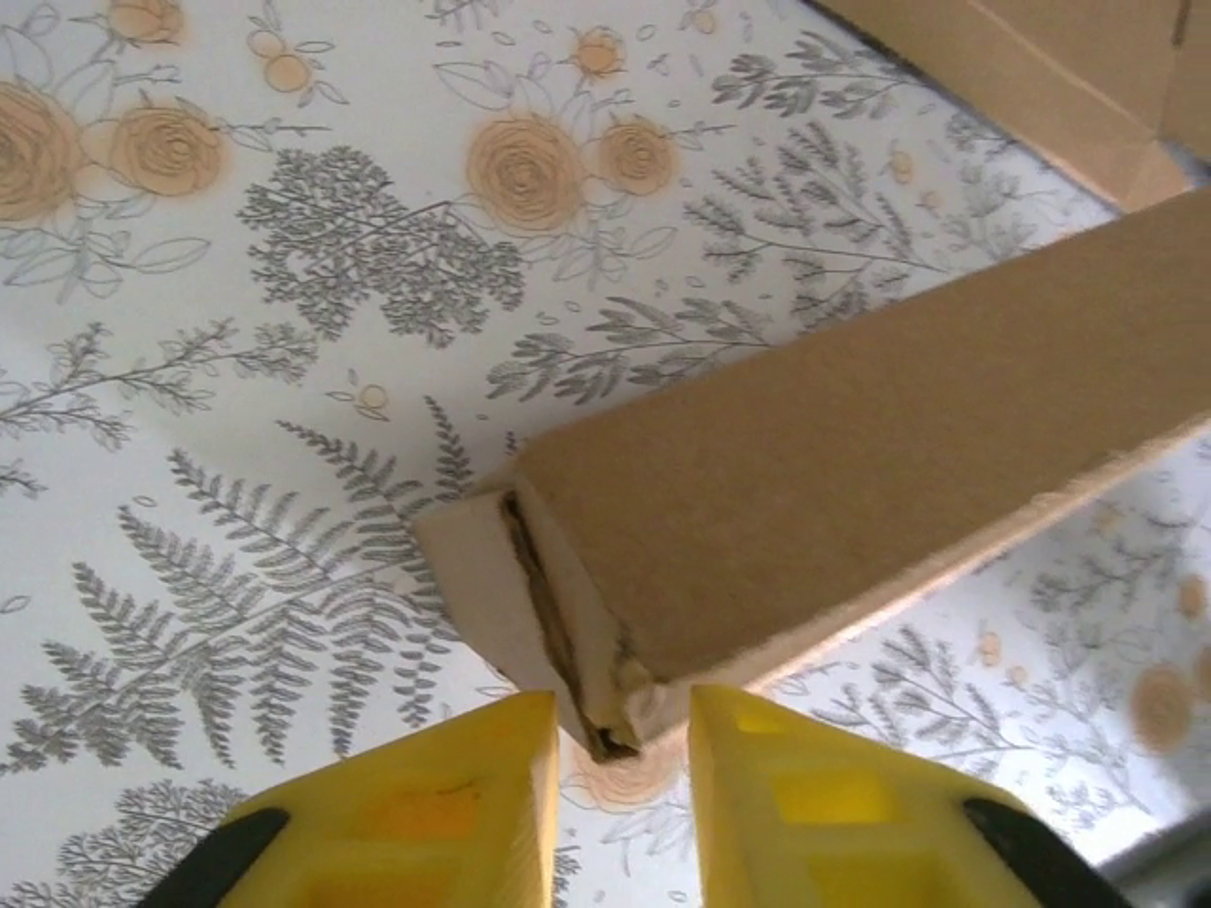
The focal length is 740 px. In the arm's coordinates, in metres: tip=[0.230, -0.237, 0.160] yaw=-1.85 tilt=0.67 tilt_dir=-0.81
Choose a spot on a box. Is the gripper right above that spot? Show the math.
Box: at (1094, 80)
Going straight down, the gripper lands at: (464, 629)
Error right in the picture ≈ 0.283 m
Error up in the picture ≈ 0.229 m
Picture right, in the arm's axes = (cos(yaw), sin(yaw)) = (cos(-1.85), sin(-1.85)) = (-0.276, -0.961)
Picture up, in the arm's axes = (-sin(yaw), cos(yaw)) = (0.961, -0.276)
Move = error right × picture right + error up × picture up = 0.283 × (-0.276, -0.961) + 0.229 × (0.961, -0.276) = (0.142, -0.335) m
Target = tip + move = (0.230, -0.237) + (0.142, -0.335) = (0.372, -0.572) m
Distance to move = √(0.142² + (-0.335)²) = 0.364 m
Lined up (within 0.02 m)? 0.364 ≥ 0.02, so no
